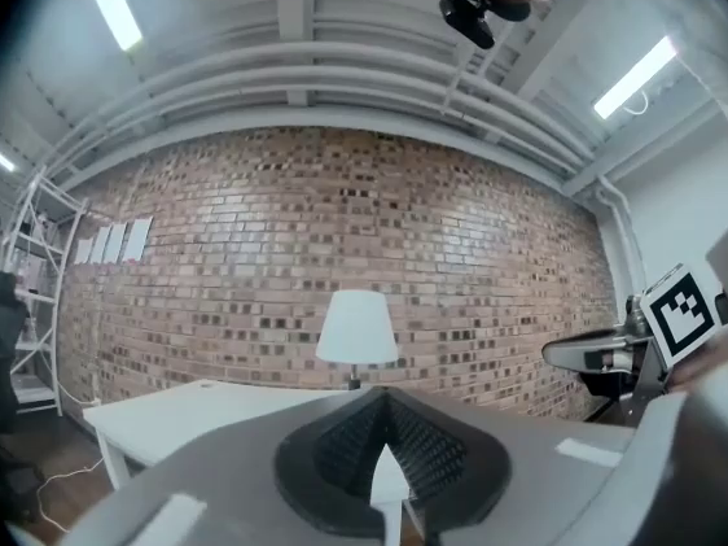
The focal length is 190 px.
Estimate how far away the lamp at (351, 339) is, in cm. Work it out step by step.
True size ≈ 18.0 cm
Opposite edges: (320, 339), (394, 339)
Size in pixels = 394 - 320 = 74 px
Distance = focal length * true size / size in pixels = 190 * 18.0 / 74 = 46.2 cm
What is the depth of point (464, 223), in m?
1.149
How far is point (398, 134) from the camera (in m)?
1.211
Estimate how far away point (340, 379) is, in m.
0.834
